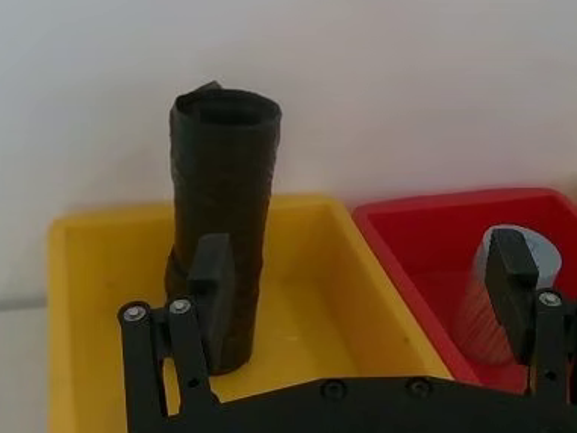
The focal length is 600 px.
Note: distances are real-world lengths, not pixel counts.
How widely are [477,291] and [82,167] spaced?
26.3cm

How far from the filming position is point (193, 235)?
31.6cm

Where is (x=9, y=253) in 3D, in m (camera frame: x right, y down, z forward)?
(-0.178, 0.024, 0.400)

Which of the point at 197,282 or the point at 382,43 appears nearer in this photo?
the point at 197,282

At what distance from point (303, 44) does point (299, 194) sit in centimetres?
11.3

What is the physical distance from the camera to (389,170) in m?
0.43

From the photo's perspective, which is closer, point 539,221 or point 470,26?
point 470,26

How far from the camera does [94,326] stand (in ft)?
1.29

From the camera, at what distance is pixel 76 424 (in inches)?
10.54

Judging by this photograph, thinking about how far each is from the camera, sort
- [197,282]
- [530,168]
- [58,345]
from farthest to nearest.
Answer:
[530,168] → [58,345] → [197,282]

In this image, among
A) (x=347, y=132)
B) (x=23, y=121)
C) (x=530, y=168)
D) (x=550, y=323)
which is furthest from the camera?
(x=530, y=168)

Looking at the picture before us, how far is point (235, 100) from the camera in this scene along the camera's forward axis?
0.30 metres

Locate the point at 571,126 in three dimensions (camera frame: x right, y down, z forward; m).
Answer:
(0.217, -0.069, 0.437)

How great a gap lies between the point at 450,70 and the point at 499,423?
0.32 meters

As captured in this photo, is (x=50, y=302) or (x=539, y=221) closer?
(x=50, y=302)

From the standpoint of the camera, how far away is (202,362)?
14.5 cm

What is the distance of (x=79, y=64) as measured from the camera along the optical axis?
1.107 feet

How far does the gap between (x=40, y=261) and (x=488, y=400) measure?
0.36m

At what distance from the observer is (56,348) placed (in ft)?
0.98

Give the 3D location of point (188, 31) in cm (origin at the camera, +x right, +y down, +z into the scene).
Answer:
(-5.6, -10.5, 33.9)

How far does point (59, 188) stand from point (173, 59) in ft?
0.36

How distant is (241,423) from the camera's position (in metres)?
0.11

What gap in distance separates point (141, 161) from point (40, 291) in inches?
4.75
